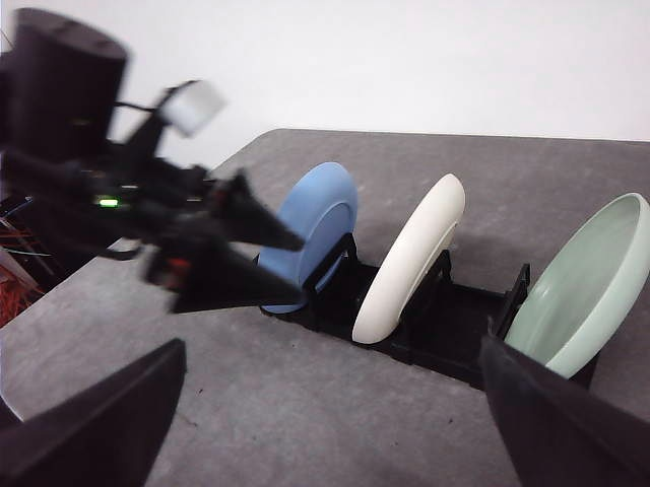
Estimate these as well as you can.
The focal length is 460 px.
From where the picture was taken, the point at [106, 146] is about thirty centimetres away.
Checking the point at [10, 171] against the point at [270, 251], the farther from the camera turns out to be the point at [270, 251].
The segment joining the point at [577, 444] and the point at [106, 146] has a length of thirty-one centimetres.
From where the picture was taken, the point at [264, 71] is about one hundred three centimetres away.
